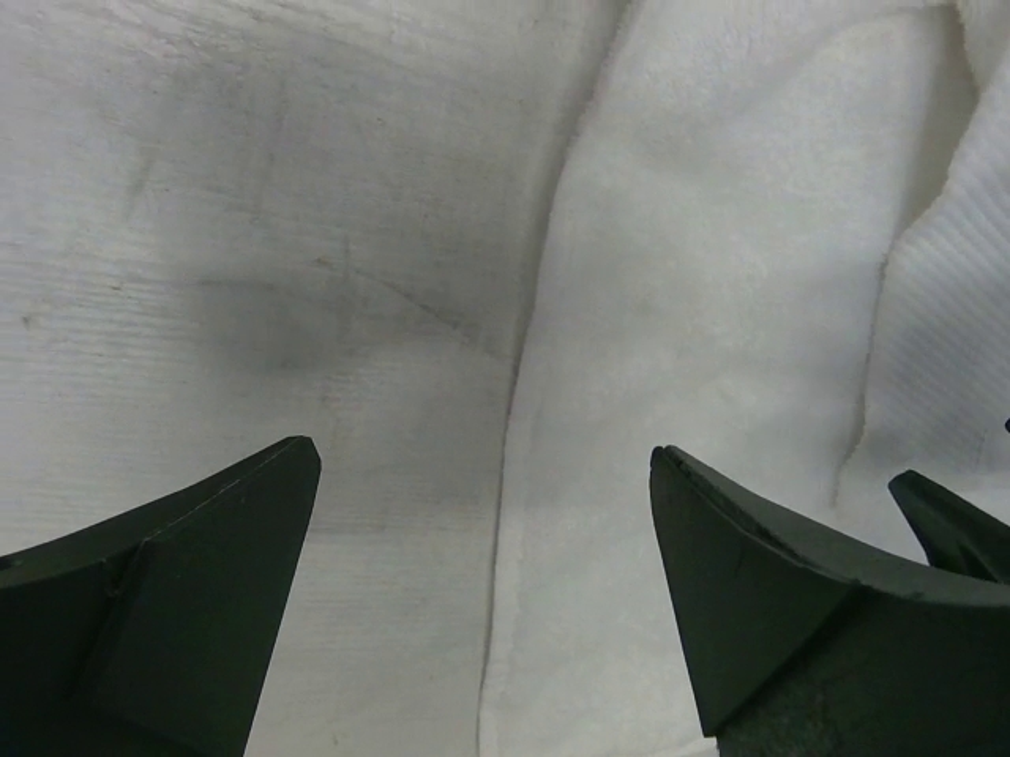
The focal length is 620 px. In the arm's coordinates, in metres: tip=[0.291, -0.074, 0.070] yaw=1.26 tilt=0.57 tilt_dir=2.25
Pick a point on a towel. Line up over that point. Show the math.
Towel: pixel (774, 290)
Spot straight below the gripper: (429, 369)
Error right in the image ≈ 0.126 m
Error up in the image ≈ 0.016 m
Image right, in the arm's axes = (cos(yaw), sin(yaw)) = (cos(1.26), sin(1.26)) = (0.306, 0.952)
Image up, in the arm's axes = (-sin(yaw), cos(yaw)) = (-0.952, 0.306)
Move = error right * image right + error up * image up = 0.126 * (0.306, 0.952) + 0.016 * (-0.952, 0.306) = (0.023, 0.125) m
New position = tip + move = (0.291, -0.074) + (0.023, 0.125) = (0.314, 0.051) m
Length of the move = sqrt(0.023^2 + 0.125^2) = 0.127 m
Already lined up (within 0.02 m)? 0.127 >= 0.02, so no
